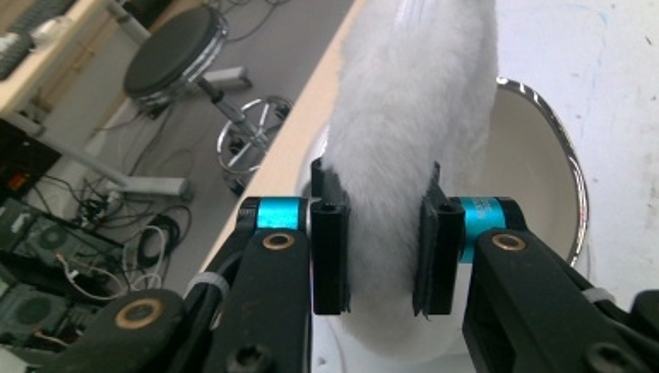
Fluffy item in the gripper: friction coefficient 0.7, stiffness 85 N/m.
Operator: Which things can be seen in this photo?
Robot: A fluffy pale object held in a black gripper, a white bowl-like dish, a table, a round stool, cables and some computer equipment are in view.
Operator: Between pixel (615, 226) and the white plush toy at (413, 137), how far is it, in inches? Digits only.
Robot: 7.2
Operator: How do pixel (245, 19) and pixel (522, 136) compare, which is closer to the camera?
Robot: pixel (522, 136)
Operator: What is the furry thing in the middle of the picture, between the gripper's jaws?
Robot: A white plush object
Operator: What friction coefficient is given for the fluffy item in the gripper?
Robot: The fluffy item's friction coefficient is given as 0.7.
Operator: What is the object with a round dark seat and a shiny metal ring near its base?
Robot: It is a stool with a metal foot ring.
